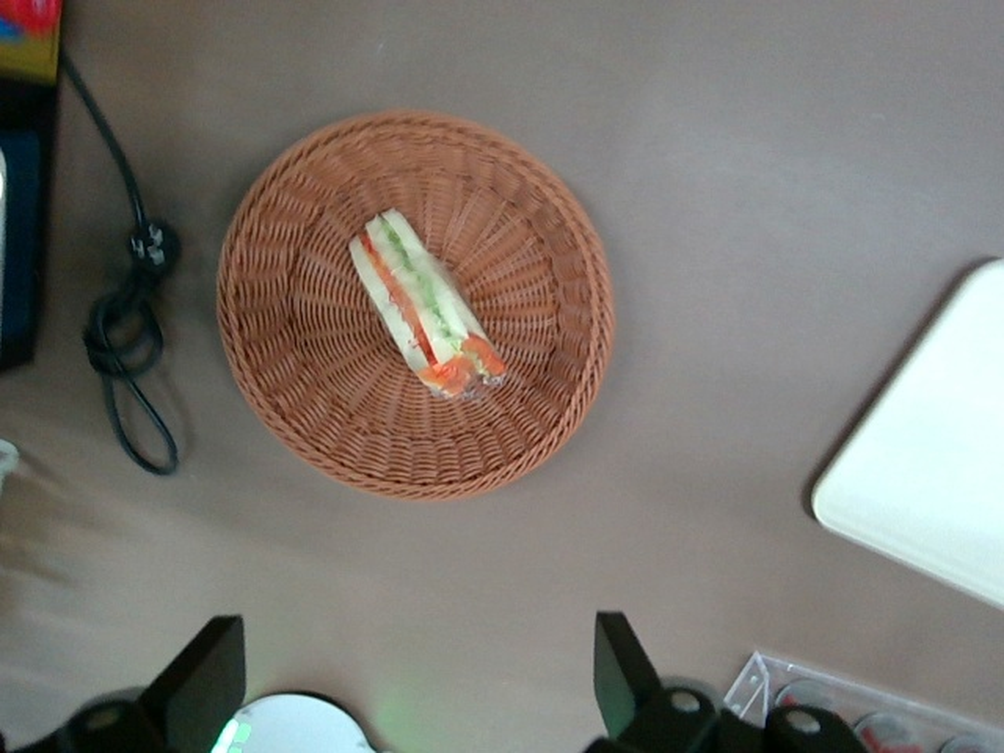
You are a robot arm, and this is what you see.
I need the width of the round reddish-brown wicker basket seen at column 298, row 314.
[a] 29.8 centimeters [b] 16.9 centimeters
a
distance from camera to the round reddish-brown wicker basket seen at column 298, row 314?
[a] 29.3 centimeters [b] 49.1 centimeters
b
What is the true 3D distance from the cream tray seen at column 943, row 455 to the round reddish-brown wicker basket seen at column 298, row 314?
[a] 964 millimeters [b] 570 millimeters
b
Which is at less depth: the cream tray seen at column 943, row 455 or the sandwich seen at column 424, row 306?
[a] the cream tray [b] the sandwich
b
